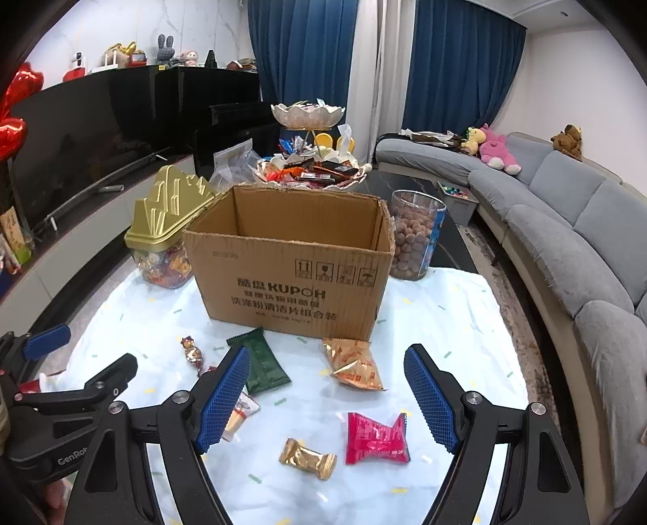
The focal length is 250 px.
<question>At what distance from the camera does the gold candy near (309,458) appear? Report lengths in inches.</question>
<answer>The depth is 7.8 inches.</answer>
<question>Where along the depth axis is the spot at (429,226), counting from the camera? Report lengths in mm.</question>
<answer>373 millimetres, roughly.</answer>
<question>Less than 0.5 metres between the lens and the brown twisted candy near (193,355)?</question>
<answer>yes</answer>
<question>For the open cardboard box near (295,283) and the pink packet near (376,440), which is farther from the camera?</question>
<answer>It would be the open cardboard box.</answer>
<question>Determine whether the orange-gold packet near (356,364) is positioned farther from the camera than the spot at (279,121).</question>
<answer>no</answer>
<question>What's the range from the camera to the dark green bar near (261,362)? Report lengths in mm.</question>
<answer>Estimated at 286 millimetres.</answer>
